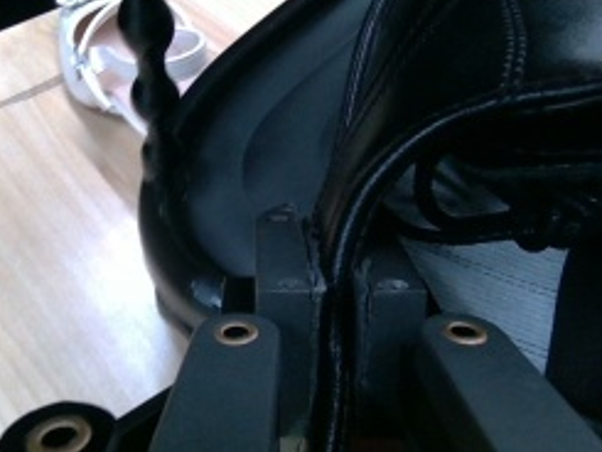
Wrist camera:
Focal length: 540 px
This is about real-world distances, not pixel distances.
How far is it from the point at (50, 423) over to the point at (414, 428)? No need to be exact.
around 5 cm

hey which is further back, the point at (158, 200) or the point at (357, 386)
the point at (158, 200)

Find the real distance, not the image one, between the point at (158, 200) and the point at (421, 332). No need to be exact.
around 14 cm

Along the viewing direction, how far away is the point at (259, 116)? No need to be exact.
around 21 cm

